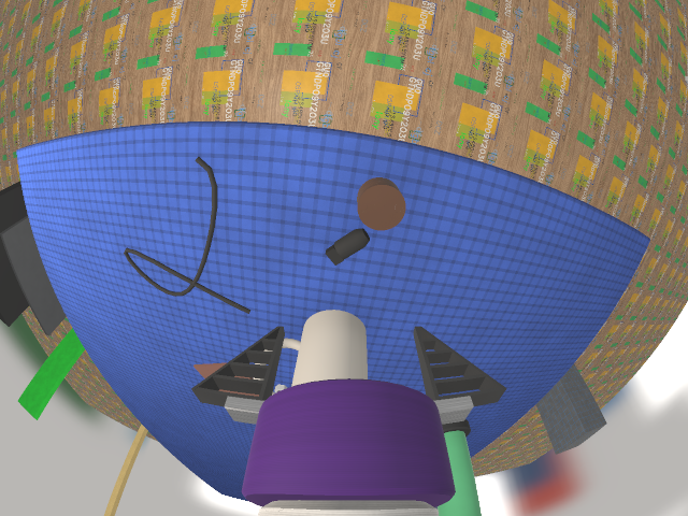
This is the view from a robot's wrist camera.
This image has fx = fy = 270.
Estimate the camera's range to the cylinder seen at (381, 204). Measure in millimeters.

Approx. 185mm

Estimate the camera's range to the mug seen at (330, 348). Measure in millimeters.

Approx. 219mm

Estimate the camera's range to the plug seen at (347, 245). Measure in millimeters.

Approx. 209mm

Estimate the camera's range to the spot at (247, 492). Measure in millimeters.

Approx. 49mm

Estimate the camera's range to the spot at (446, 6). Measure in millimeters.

Approx. 626mm

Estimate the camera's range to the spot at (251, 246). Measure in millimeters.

Approx. 231mm

